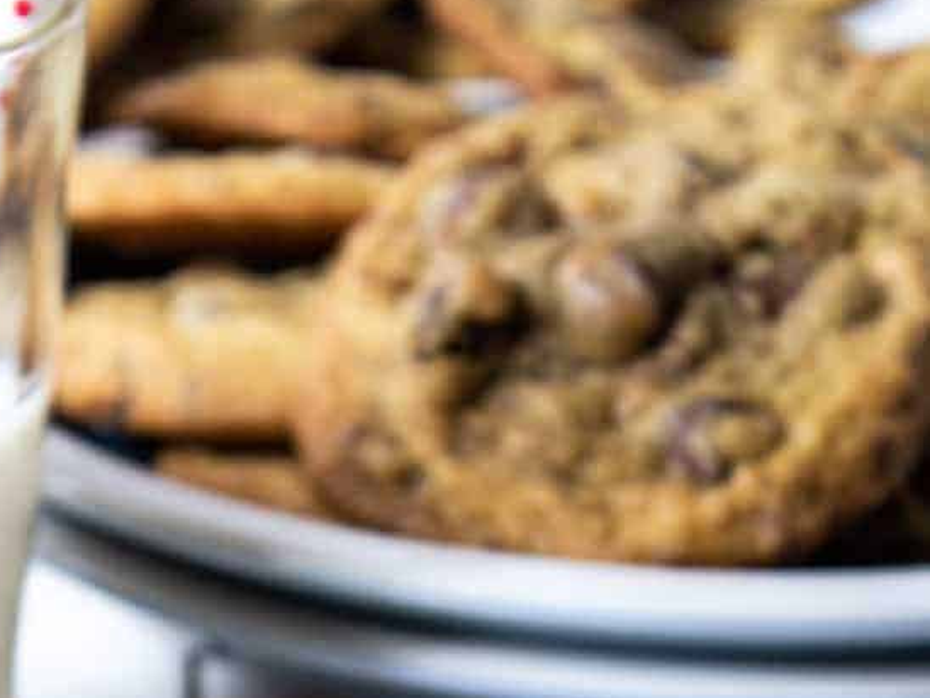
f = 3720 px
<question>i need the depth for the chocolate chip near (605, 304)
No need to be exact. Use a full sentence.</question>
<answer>The distance from the camera to the chocolate chip near (605, 304) is 44 cm.</answer>
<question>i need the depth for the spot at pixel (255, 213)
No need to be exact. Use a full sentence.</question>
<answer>The distance from the camera to the spot at pixel (255, 213) is 48 cm.</answer>
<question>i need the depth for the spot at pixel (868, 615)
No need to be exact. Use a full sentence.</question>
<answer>The distance from the camera to the spot at pixel (868, 615) is 42 cm.</answer>
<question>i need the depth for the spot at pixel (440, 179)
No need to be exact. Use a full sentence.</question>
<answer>The distance from the camera to the spot at pixel (440, 179) is 46 cm.</answer>
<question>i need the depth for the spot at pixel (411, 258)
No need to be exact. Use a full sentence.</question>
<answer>The distance from the camera to the spot at pixel (411, 258) is 46 cm.</answer>
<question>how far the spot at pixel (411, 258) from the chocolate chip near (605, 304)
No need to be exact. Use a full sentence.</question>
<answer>The distance from the spot at pixel (411, 258) to the chocolate chip near (605, 304) is 3 cm.</answer>
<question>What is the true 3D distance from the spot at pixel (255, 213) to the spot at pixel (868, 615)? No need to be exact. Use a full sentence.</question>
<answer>As the crow flies, the spot at pixel (255, 213) to the spot at pixel (868, 615) is 11 cm.</answer>
